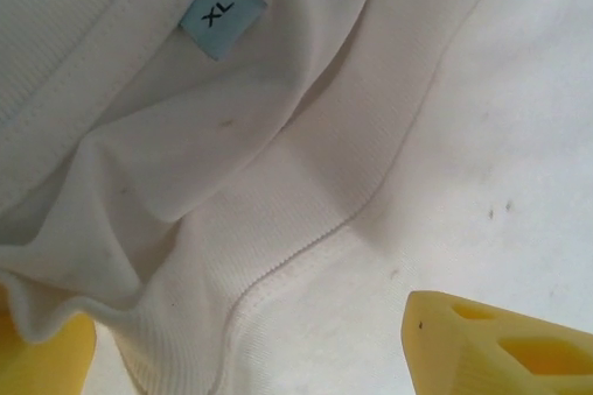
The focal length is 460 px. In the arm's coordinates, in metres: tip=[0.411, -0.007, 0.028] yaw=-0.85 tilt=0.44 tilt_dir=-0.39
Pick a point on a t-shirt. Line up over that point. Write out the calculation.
T-shirt: at (243, 210)
Going straight down, the gripper lands at: (220, 282)
Error right in the picture ≈ 0.007 m
Error up in the picture ≈ 0.016 m
Picture right, in the arm's axes = (cos(yaw), sin(yaw)) = (cos(-0.85), sin(-0.85)) = (0.660, -0.751)
Picture up, in the arm's axes = (-sin(yaw), cos(yaw)) = (0.751, 0.660)
Move = error right · picture right + error up · picture up = 0.007 · (0.660, -0.751) + 0.016 · (0.751, 0.660) = (0.017, 0.005) m
Target = tip + move = (0.411, -0.007) + (0.017, 0.005) = (0.428, -0.002) m
Length of the move = √(0.017² + 0.005²) = 0.018 m
Already lined up (within 0.02 m)? 0.018 < 0.02, so yes
